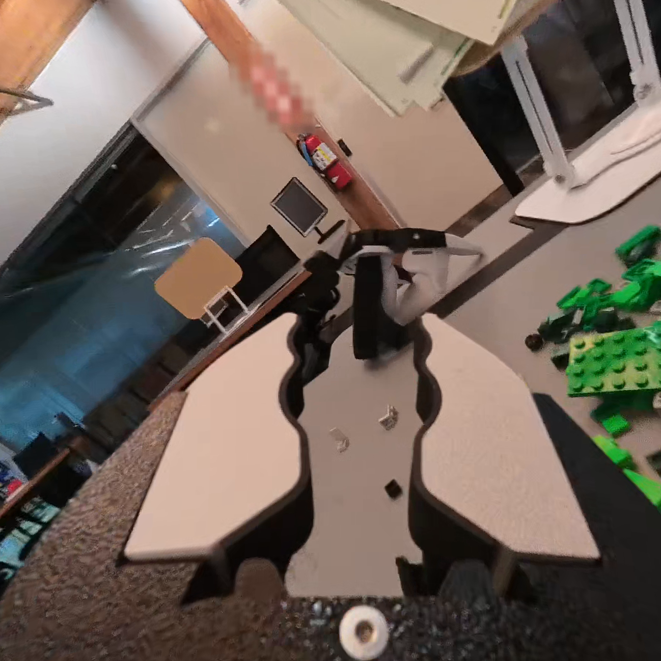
- From where this photo was taken, how far away is the spot at pixel x=456, y=553? Measure in meters.
- About 0.067 meters.
- What's the straight distance from the spot at pixel x=456, y=553 over to the spot at pixel x=633, y=272? Measure in meters.
- About 0.237 meters.
- What's the range from the camera to the spot at pixel x=377, y=370? Measure in meters.
- About 0.397 meters.
- distance from camera to the spot at pixel x=138, y=266? Measure in meters.
- About 4.194 meters.
- please estimate depth for the spot at pixel x=642, y=65
Measure in meters.
- About 0.391 meters.
